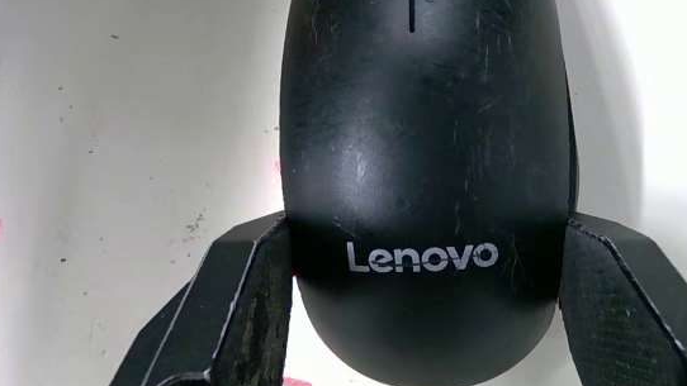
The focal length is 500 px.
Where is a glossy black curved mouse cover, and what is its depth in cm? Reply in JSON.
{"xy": [425, 148], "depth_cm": 8.4}
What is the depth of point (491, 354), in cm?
8.9
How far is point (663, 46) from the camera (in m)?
0.122
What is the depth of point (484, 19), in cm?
9.0
